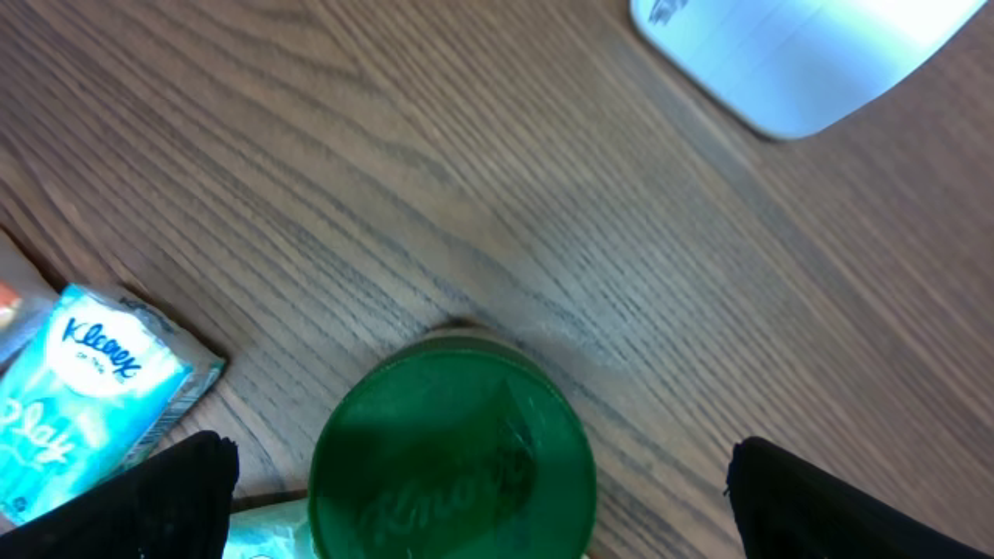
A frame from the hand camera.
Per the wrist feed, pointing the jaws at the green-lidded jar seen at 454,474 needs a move down.
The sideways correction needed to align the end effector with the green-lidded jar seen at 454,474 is 0.9 cm to the left.
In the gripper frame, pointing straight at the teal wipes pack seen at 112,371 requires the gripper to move down.
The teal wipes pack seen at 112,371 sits 14.3 cm from the gripper's fingertips.
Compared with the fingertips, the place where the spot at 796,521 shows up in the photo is lower.
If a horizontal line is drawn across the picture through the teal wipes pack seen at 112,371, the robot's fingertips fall below it.
